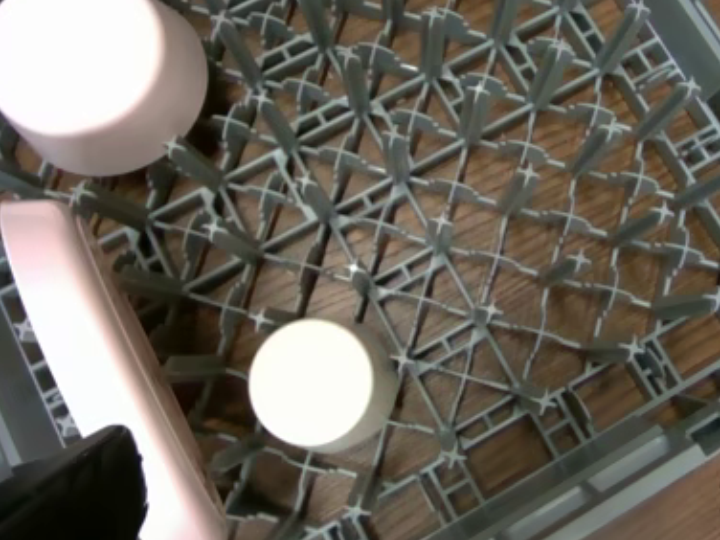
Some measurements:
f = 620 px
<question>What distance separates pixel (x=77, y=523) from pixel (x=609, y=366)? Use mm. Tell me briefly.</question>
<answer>Measured point to point, pixel (x=77, y=523) and pixel (x=609, y=366) are 355 millimetres apart.</answer>
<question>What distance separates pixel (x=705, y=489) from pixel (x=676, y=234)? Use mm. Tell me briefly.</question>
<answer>Measured point to point, pixel (x=705, y=489) and pixel (x=676, y=234) are 161 millimetres apart.</answer>
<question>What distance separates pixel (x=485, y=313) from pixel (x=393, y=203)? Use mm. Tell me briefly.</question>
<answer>Measured point to point, pixel (x=485, y=313) and pixel (x=393, y=203) are 92 millimetres apart.</answer>
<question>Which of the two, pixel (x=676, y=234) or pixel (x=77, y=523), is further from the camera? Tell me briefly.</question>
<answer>Out of pixel (x=676, y=234) and pixel (x=77, y=523), the one further from the camera is pixel (x=676, y=234).</answer>
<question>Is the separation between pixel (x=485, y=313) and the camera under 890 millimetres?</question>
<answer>Yep</answer>
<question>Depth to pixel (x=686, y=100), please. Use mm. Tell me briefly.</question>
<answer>Along the camera's viewing axis, pixel (x=686, y=100) is 351 millimetres out.</answer>
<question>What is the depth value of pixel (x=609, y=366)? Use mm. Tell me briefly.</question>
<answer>From the lens, pixel (x=609, y=366) is about 381 millimetres away.</answer>
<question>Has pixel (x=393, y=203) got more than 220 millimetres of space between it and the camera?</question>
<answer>Yep</answer>
